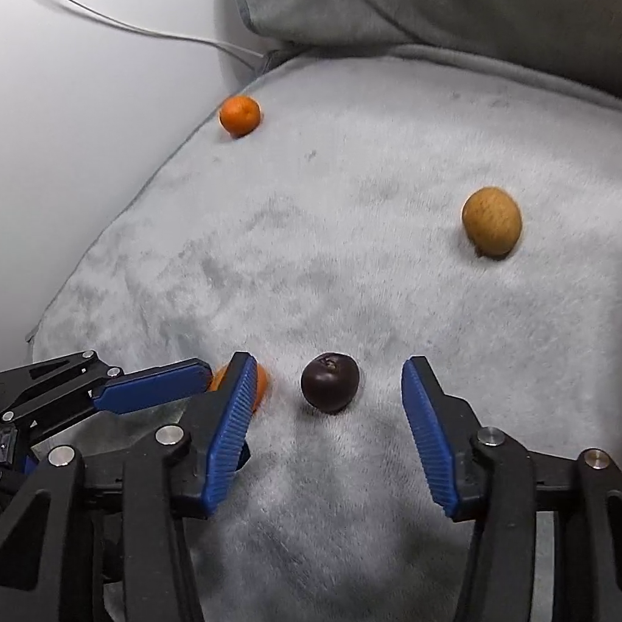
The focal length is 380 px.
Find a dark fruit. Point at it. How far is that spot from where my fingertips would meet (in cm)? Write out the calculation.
Where the fingertips would meet: pixel (328, 371), depth ≈ 12.9 cm
Dark fruit: pixel (331, 380), depth ≈ 14.1 cm
Ahead = object depth - fingertip depth = 14.1 - 12.9 = 1.2 cm
Right of the fingertips ≈ 0.1 cm
Down from the fingertips ≈ 0.7 cm
Straight-line distance = √(ahead² + right² + down²) = √(1.2² + 0.1² + 0.7²) = 1.4 cm
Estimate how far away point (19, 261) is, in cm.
29.1
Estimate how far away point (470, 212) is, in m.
0.154
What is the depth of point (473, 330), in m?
0.144
